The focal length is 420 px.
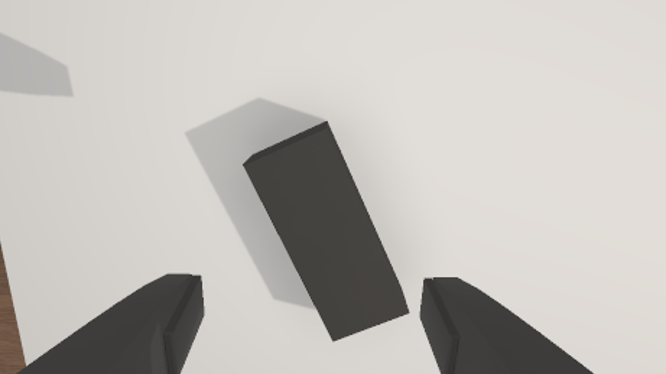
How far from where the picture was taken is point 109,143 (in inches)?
9.74

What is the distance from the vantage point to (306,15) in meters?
0.230

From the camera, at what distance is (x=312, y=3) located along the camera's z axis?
22.8cm

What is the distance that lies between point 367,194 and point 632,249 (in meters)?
0.165

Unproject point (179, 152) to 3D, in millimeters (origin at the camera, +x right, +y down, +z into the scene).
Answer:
(-91, -20, 249)

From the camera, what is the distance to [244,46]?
234mm

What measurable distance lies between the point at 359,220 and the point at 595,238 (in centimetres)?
15.1

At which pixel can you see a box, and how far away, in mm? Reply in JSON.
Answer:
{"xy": [327, 231], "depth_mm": 228}

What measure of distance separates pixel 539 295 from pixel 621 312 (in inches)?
2.15

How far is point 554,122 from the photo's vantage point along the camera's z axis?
24.4 cm

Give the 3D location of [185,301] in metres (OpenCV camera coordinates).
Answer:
(-0.038, 0.029, 0.106)

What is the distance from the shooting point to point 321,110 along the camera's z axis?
0.242m

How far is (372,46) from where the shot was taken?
234mm

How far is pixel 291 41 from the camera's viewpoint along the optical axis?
233 mm
